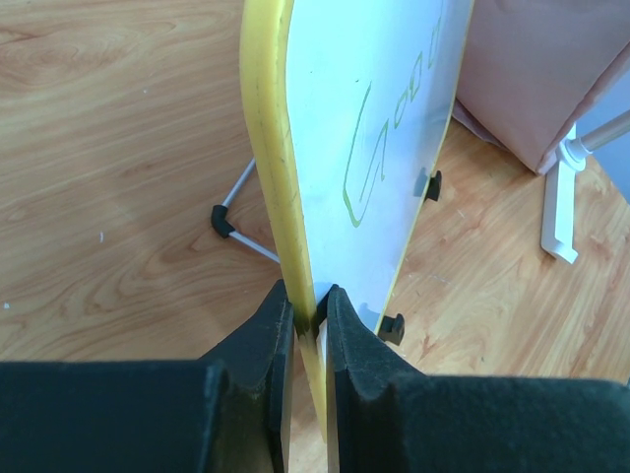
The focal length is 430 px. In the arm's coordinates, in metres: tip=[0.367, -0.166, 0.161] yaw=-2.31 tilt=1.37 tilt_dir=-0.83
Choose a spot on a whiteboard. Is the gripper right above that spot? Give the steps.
Whiteboard: at (375, 51)
Where the gripper would land: (309, 293)
Offset right in the image ≈ -0.008 m (as if seen from straight overhead; perspective puts the point's pixel right of the landing spot)
Offset up in the image ≈ 0.052 m
Image right, in the arm's axes = (cos(yaw), sin(yaw)) = (cos(-2.31), sin(-2.31)) = (-0.674, -0.739)
Image up, in the arm's axes = (-sin(yaw), cos(yaw)) = (0.739, -0.674)
Move = offset right · image right + offset up · image up = -0.008 · (-0.674, -0.739) + 0.052 · (0.739, -0.674) = (0.044, -0.029) m
Goal = tip + move = (0.367, -0.166) + (0.044, -0.029) = (0.411, -0.195) m
Length of the move = √(0.044² + (-0.029)²) = 0.053 m
Lined up (within 0.02 m)? 0.053 ≥ 0.02, so no
